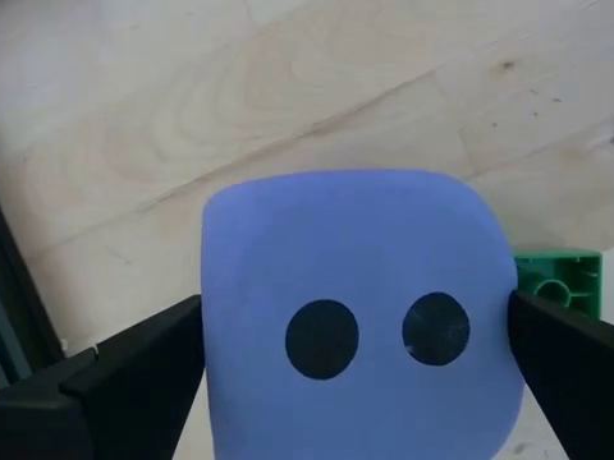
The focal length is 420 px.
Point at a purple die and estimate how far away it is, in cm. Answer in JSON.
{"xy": [358, 313], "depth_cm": 9.7}
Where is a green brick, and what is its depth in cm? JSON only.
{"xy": [559, 284], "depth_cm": 12.6}
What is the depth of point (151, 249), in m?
0.17
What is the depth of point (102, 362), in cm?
6.8
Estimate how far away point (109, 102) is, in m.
0.17
